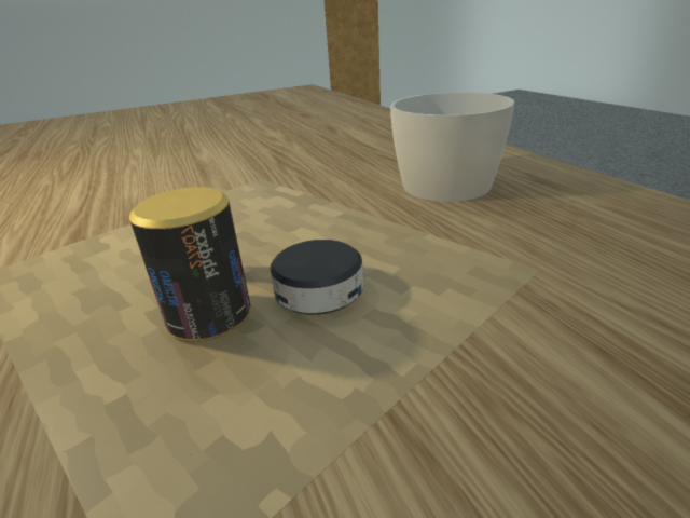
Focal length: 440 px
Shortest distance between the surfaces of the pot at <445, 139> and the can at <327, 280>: 197mm
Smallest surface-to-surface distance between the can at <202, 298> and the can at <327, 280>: 23mm
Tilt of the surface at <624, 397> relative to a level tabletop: 0 degrees
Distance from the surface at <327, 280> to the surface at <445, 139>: 268mm
